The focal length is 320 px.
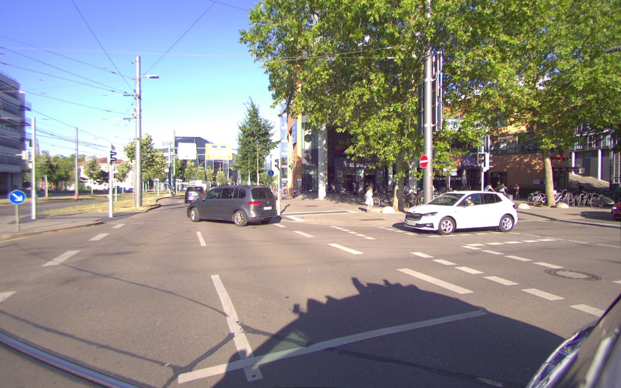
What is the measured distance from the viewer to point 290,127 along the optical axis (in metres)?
52.4

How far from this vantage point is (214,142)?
46617 mm

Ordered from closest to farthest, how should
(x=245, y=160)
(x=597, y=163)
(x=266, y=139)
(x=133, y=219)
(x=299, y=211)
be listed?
(x=133, y=219) → (x=299, y=211) → (x=266, y=139) → (x=245, y=160) → (x=597, y=163)

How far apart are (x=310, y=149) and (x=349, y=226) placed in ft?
113

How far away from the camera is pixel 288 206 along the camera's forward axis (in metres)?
23.2

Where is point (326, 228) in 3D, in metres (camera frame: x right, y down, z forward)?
(0.74, 1.36, 11.75)

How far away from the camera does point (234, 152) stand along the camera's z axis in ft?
124

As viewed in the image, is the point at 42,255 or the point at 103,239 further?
the point at 103,239

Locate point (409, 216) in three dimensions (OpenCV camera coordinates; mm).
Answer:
(3732, 905, 11643)

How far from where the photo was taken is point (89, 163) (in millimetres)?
49255

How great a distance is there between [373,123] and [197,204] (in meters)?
10.3

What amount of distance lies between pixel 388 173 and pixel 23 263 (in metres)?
46.1

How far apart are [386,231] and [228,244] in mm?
5664

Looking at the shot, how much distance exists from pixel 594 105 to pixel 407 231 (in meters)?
21.8

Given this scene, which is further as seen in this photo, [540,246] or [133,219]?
[133,219]

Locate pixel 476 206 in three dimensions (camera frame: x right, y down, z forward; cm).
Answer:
(589, 55, 1110)

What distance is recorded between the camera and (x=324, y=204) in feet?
78.9

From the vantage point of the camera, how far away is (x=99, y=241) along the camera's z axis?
8.41 m

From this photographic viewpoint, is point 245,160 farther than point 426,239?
Yes

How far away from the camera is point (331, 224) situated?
13.4 m

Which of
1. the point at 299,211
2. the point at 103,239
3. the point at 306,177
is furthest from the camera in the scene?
the point at 306,177

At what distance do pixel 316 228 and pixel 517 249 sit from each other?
6.32 metres

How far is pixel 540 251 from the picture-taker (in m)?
7.41
